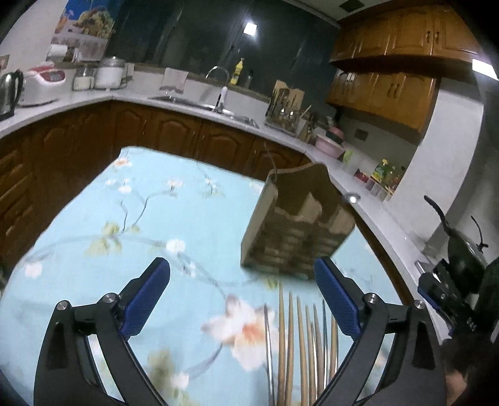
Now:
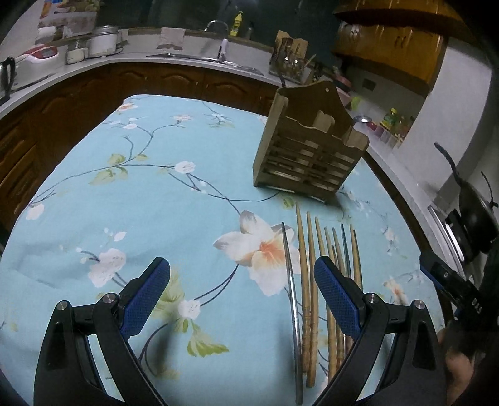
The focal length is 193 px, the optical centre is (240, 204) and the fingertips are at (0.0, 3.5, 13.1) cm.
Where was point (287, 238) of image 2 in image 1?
[268, 319]
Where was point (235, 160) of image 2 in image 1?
[224, 238]
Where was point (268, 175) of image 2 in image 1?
[255, 259]
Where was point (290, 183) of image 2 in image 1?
[275, 264]
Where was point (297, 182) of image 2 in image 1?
[282, 264]
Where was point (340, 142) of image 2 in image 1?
[326, 229]
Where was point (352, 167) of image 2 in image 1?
[336, 247]
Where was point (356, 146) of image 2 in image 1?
[342, 229]
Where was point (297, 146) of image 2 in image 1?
[283, 236]
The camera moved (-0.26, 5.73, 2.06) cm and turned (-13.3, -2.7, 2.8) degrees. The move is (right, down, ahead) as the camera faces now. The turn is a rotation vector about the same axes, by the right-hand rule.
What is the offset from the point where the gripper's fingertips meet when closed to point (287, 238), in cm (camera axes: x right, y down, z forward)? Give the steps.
Same point in image 1: (268, 319)
Lens distortion: too large to triangulate
Depth by eye ≈ 23.8 cm
Right of the camera ≈ 6.1 cm
Down from the camera ≈ 4.3 cm
From the fingertips = (right, down, depth) − fingertips = (6.1, 4.3, 23.8) − (0.0, 3.5, 13.1) = (6.1, 0.8, 10.7) cm
Between the fingers? no
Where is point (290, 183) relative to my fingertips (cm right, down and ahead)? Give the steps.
Same point in image 1: (275, 264)
Lens distortion: too large to triangulate
Depth by eye ≈ 29.2 cm
Right of the camera ≈ 7.9 cm
Down from the camera ≈ -3.3 cm
From the fingertips = (right, down, depth) − fingertips = (7.9, -3.3, 29.2) − (0.0, 3.5, 13.1) = (7.9, -6.8, 16.1) cm
Between the fingers? no
